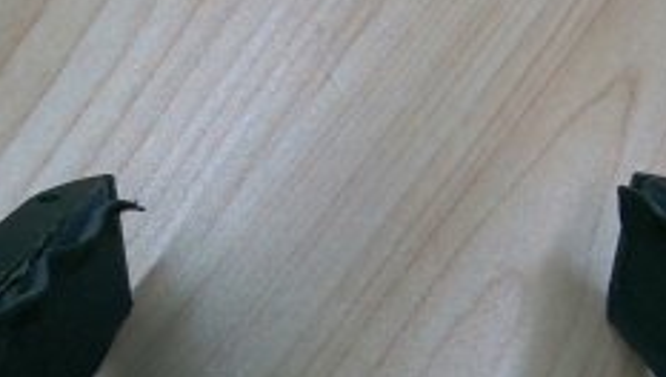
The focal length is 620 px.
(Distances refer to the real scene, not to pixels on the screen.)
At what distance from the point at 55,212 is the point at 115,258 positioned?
1.1 centimetres

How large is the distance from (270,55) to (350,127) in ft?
0.07

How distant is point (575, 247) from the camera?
0.345 feet

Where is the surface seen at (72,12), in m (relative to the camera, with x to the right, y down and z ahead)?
(-0.053, -0.036, 0.129)

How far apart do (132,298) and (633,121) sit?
0.10 metres

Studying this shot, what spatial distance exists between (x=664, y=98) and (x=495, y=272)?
0.05 metres

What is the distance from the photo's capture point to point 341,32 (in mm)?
127

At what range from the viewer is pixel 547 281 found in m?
0.10

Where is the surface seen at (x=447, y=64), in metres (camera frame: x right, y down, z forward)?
(0.022, -0.024, 0.123)

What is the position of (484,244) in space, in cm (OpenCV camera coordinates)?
(2.6, 1.0, 10.5)

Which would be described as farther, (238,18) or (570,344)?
(238,18)

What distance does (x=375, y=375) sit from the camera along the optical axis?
0.311ft

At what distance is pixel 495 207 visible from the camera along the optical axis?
0.357 feet

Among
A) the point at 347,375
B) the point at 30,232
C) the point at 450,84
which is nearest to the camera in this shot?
the point at 30,232

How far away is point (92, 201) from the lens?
3.29 inches

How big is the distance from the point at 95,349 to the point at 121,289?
14 mm

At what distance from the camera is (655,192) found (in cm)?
8.0

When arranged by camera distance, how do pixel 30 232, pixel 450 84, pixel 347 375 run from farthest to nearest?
pixel 450 84 → pixel 347 375 → pixel 30 232

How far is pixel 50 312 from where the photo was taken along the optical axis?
69 millimetres

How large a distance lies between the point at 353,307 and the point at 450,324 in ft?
0.05

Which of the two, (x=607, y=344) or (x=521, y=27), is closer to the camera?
(x=607, y=344)

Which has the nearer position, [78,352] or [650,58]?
[78,352]

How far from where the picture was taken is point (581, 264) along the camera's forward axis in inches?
4.08
